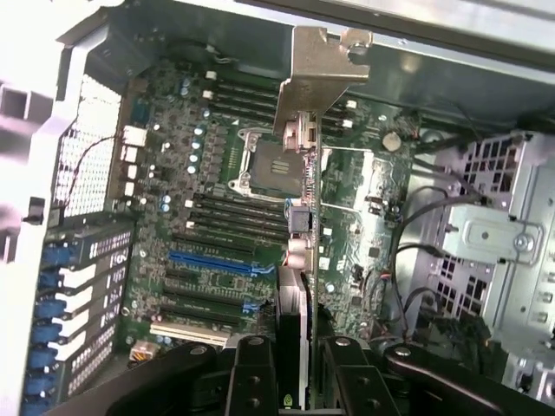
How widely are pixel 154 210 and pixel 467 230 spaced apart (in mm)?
309

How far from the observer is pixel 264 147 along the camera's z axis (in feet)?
1.199

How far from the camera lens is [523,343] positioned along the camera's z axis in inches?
11.78

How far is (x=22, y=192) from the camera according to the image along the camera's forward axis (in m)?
0.377

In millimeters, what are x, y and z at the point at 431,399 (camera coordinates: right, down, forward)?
(41, 50, 90)

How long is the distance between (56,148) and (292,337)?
0.194 meters

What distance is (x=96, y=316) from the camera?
31.8cm

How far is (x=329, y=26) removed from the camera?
0.216 meters

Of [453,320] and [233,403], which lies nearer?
[233,403]

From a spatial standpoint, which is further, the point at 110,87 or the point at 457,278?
the point at 457,278

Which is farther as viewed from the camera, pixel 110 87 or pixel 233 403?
pixel 110 87

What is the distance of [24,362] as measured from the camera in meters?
0.226

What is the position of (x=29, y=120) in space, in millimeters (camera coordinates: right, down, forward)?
(-248, -91, 338)

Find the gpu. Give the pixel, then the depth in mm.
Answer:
(302, 112), 135 mm

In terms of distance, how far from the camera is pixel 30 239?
0.220 m

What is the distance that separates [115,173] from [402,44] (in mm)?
279

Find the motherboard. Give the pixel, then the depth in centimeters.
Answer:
[207, 217], 36.8 centimeters

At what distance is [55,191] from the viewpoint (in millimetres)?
228

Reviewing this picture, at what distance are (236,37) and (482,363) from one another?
354mm
